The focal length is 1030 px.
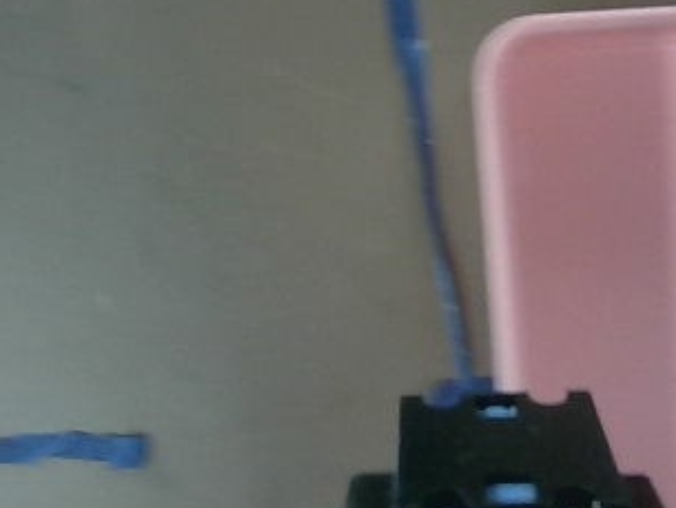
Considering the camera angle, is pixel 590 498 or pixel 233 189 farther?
pixel 233 189

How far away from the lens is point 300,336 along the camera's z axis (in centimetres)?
34.6

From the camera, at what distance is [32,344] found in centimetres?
35.0

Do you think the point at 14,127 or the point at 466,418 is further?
the point at 14,127

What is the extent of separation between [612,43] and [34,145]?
0.188m

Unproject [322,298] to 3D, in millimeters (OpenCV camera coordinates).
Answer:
(-5, 14, 343)

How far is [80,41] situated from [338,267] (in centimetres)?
10.9

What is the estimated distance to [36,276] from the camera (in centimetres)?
34.5

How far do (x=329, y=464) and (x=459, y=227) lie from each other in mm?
92

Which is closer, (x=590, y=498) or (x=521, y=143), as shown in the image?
(x=590, y=498)

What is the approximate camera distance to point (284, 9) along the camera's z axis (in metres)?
0.324

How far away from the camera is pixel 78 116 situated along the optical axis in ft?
1.096

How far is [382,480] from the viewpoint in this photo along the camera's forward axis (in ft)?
0.531

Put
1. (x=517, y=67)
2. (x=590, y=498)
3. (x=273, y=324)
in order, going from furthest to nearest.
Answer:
(x=273, y=324)
(x=517, y=67)
(x=590, y=498)

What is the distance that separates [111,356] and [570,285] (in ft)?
0.502

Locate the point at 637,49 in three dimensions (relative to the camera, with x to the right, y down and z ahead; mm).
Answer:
(96, -65, 321)

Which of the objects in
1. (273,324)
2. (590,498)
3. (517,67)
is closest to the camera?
(590,498)

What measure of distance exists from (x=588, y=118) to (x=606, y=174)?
19 mm

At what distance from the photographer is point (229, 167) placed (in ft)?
1.100

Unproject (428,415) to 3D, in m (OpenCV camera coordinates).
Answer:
(0.013, 0.023, 0.151)

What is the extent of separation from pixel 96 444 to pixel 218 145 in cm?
10.9

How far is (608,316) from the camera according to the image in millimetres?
339

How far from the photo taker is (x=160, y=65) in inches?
12.97
